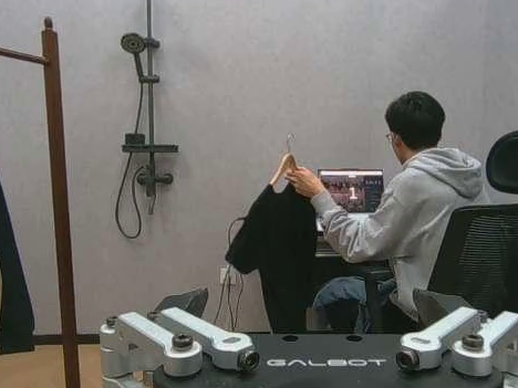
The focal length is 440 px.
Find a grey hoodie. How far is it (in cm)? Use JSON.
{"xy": [439, 182], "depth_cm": 136.2}
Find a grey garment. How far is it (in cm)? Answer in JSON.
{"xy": [348, 287], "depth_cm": 169.4}
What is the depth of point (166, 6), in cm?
232.5
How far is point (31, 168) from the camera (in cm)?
238.2
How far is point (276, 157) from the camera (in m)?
2.393
